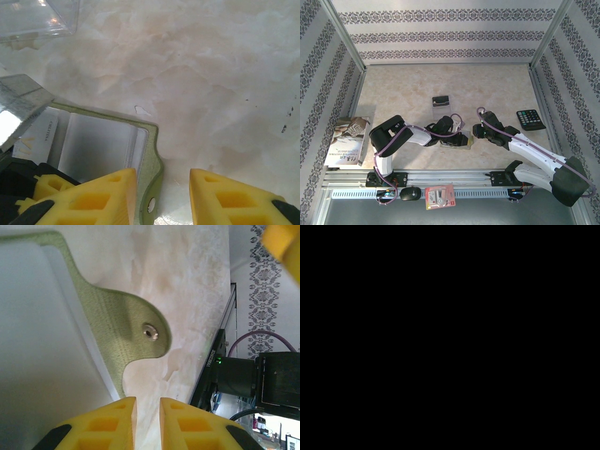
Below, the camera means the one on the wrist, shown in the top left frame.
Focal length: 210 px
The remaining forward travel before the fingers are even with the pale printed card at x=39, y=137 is 3 in.
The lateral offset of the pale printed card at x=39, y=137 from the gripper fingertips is 4 in to the left.
